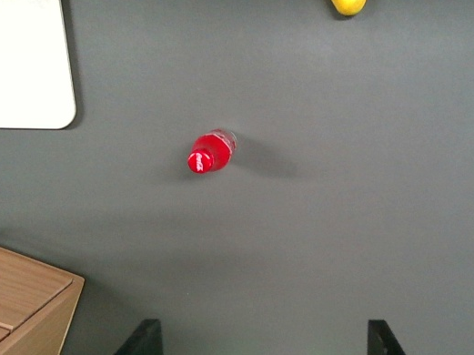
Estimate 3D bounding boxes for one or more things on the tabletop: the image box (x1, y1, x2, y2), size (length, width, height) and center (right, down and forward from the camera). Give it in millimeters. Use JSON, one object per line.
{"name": "red bottle", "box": [187, 128, 236, 174], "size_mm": [44, 42, 189], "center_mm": [-26, -45, 507]}

